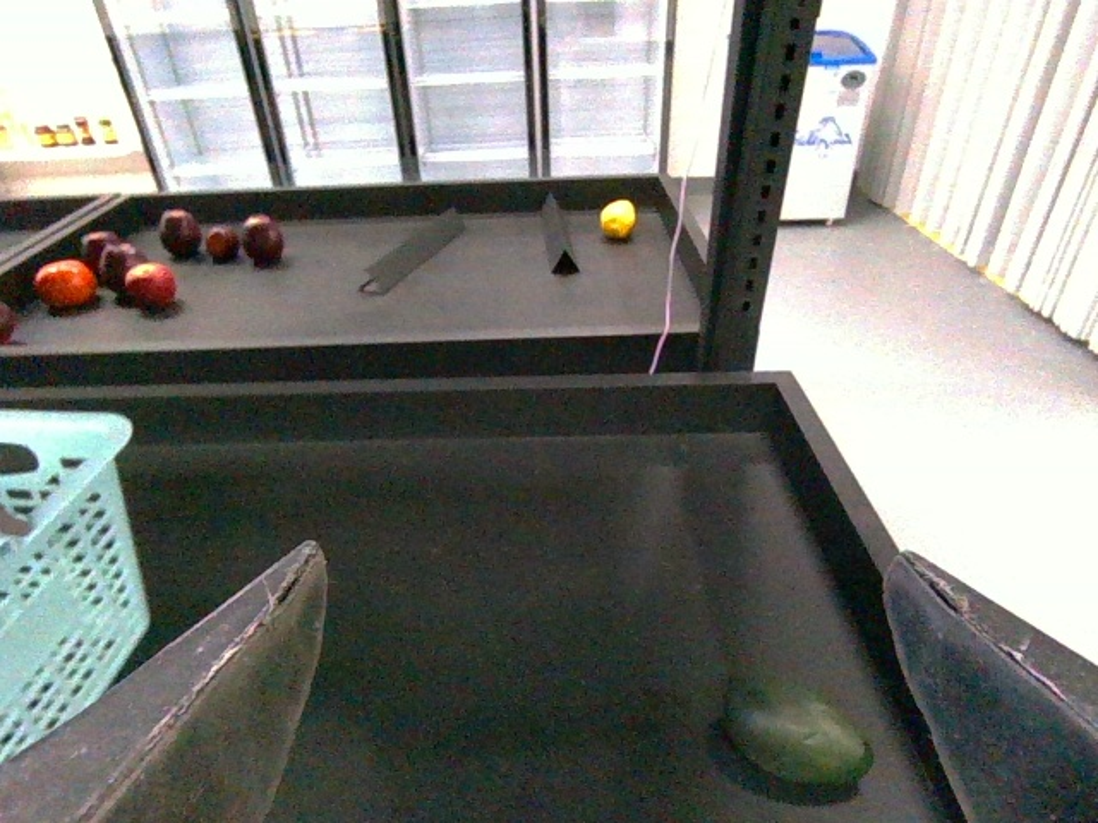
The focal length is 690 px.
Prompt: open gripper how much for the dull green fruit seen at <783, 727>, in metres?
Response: ~0.060 m

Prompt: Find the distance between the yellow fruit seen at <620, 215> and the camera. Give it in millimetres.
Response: ~1299 mm

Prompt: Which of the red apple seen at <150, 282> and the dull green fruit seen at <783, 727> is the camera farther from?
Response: The red apple

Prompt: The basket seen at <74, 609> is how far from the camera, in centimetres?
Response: ~47.8 cm

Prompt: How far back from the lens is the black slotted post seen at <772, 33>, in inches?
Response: ~23.4 in

